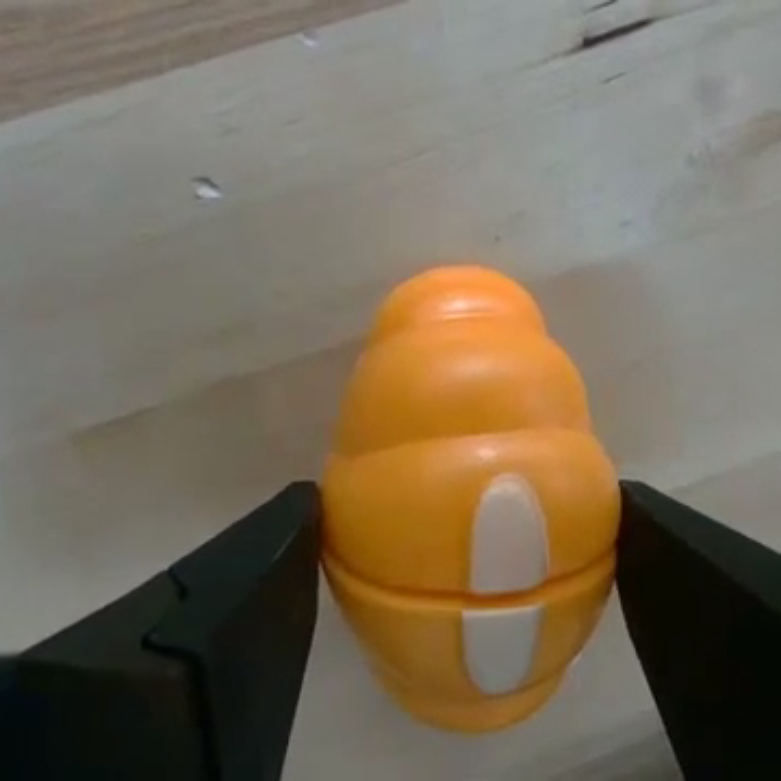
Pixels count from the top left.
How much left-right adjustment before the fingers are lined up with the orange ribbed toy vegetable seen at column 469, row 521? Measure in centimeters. 0.3cm left
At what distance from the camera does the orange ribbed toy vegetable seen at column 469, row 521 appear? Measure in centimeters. 8.7cm
